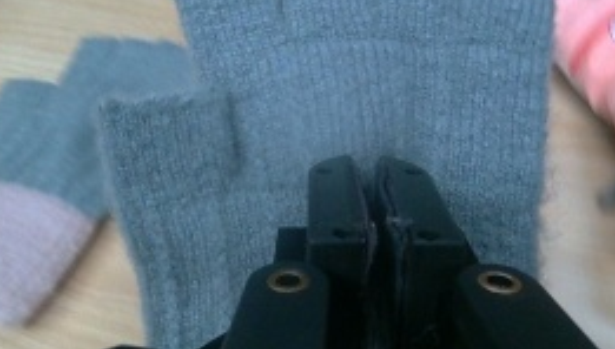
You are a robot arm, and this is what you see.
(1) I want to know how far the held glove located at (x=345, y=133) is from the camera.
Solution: 0.106 m.
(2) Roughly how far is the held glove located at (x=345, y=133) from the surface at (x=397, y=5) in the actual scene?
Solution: Estimated: 0.032 m.
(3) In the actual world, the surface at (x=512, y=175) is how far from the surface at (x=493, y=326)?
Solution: Best guess: 0.049 m.
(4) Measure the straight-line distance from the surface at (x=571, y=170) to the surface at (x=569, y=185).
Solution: 0.007 m or so.
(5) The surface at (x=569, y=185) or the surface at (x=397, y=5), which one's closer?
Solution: It's the surface at (x=397, y=5).
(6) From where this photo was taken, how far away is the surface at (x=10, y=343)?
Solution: The camera is 0.202 m from the surface at (x=10, y=343).
